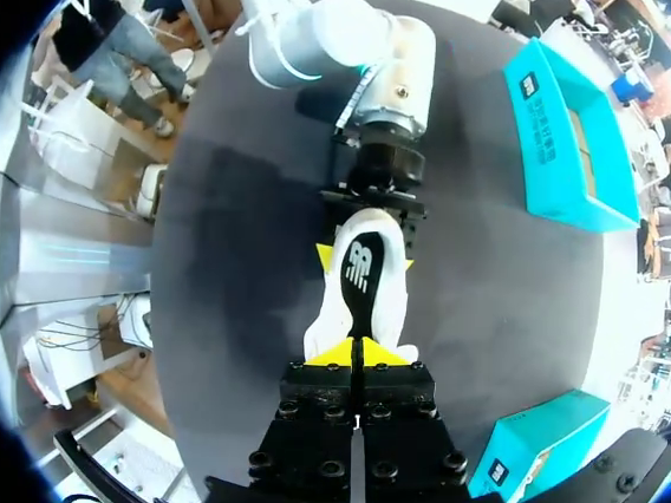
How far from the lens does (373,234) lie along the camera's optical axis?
0.303 metres

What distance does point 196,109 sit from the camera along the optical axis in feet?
1.153

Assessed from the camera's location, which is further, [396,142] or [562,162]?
[562,162]

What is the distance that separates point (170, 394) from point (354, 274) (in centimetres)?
40.8

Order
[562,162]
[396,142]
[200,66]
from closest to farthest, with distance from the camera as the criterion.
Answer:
[396,142] → [562,162] → [200,66]

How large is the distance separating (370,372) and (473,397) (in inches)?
15.51

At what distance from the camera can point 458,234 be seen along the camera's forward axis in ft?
1.133

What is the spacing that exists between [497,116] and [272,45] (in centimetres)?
42.3

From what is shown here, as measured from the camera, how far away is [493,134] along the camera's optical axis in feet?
1.169

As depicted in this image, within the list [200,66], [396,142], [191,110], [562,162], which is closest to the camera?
[396,142]

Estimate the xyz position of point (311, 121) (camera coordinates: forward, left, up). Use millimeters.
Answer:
(352, 42, 204)

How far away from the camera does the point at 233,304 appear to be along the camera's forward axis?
336 mm

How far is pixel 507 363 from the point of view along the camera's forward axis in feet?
1.097

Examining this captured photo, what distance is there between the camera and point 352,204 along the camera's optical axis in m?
0.291

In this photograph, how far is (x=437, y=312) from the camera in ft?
1.113

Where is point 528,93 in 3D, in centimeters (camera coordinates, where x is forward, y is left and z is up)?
(29.9, -36.8, 31.1)

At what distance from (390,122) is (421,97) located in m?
0.057

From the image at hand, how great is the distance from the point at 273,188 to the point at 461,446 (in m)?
0.575

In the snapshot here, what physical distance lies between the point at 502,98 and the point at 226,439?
2.843 ft

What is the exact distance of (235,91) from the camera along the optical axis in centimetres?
35.4

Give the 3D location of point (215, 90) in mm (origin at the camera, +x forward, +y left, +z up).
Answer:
(354, 233, 297)

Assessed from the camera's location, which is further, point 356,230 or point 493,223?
point 493,223

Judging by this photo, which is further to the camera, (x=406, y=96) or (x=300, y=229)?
(x=300, y=229)
